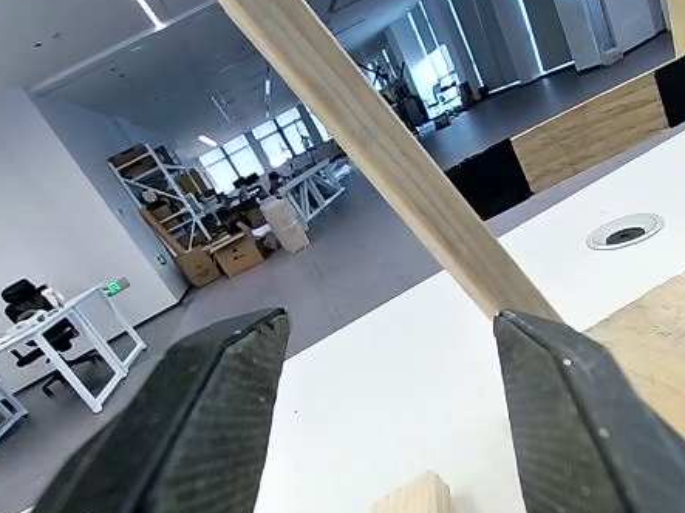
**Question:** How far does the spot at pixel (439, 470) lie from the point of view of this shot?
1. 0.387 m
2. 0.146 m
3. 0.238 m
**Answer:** 3

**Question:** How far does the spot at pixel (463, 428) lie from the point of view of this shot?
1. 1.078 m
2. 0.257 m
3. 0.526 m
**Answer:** 2

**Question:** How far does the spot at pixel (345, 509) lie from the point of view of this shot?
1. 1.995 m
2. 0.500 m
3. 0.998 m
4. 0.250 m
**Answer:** 4

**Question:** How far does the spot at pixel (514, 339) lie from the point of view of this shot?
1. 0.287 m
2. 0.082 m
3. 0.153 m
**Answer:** 2

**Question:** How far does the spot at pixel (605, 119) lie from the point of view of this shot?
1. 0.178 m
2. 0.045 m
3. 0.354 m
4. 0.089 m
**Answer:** 1

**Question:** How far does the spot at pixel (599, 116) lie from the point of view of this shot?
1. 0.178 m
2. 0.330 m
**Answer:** 1

